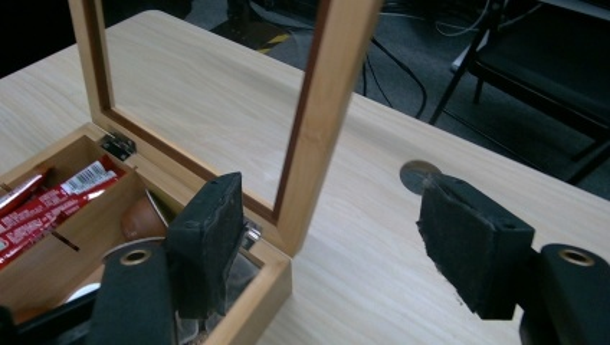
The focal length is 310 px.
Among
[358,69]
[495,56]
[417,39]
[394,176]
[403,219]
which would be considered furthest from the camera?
[417,39]

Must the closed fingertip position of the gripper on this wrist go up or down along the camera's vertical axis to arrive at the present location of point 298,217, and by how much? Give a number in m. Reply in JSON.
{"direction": "down", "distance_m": 0.022}

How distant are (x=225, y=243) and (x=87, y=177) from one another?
0.808 ft

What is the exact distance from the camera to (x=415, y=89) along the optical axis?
4.626ft

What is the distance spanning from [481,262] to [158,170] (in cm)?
24.2

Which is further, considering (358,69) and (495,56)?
(495,56)

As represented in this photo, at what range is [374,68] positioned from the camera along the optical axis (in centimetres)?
149.7

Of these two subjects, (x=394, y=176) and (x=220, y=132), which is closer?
(x=220, y=132)

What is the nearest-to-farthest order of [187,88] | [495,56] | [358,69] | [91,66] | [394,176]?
[358,69] < [187,88] < [91,66] < [394,176] < [495,56]

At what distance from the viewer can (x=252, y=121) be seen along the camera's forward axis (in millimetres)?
196

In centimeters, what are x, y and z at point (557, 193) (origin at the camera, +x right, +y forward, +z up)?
(27.6, 33.8, -2.3)

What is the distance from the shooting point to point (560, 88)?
77.4 cm

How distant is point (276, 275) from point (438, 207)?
0.467ft

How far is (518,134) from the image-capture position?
1256 millimetres

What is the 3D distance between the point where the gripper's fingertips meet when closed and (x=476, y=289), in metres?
0.055

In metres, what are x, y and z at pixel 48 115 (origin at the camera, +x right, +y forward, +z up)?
(-0.324, 0.392, 0.072)

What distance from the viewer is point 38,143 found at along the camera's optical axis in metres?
0.364

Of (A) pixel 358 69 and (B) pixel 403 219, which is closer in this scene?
(A) pixel 358 69

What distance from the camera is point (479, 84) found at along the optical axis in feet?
4.012

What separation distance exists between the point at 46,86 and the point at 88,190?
0.280m

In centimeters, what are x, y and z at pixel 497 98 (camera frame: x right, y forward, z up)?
(85.5, 137.8, 32.7)

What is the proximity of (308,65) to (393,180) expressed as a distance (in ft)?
0.740

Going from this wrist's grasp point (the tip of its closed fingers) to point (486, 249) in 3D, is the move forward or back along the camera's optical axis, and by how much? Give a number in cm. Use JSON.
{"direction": "back", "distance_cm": 4.5}

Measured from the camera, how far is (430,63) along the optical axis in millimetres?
1526

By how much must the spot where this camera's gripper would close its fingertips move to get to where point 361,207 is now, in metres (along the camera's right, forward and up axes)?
(0.050, 0.209, -0.030)

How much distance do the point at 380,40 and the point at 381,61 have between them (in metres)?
0.183

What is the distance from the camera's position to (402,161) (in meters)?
0.360
